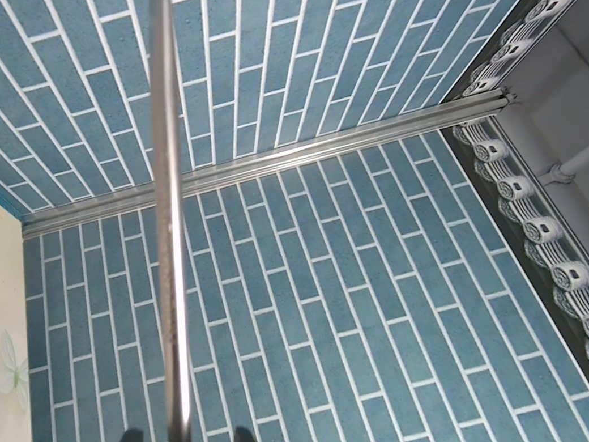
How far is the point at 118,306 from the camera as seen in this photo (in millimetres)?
634

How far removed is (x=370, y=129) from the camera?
81.2 cm

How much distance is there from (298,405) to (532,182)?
0.569m

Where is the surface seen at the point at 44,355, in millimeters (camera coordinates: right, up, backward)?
(-439, -225, -584)

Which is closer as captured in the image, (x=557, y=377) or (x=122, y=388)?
(x=122, y=388)

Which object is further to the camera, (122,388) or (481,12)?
(481,12)

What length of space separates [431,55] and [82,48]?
537 millimetres

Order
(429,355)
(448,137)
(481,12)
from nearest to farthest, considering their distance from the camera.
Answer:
1. (481,12)
2. (429,355)
3. (448,137)

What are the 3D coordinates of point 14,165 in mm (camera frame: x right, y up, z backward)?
(-442, 84, -512)

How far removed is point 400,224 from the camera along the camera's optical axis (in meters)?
0.768

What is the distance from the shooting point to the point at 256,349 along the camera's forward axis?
0.647 m

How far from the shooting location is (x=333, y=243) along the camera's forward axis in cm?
73.6

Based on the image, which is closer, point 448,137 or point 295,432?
point 295,432

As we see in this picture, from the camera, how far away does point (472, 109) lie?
0.863 metres

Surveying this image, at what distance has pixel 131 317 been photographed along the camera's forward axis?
2.073 ft

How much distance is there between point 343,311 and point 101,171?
1.566 feet

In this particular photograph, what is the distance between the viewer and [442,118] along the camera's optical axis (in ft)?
2.783

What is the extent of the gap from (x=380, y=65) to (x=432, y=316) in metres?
0.387

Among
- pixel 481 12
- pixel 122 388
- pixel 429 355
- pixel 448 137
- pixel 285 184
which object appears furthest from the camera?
pixel 448 137

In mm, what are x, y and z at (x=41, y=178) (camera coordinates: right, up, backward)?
(-431, 69, -565)

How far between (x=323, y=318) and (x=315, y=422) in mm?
150

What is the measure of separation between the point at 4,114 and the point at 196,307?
418mm

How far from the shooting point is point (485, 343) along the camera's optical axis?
70.9 centimetres
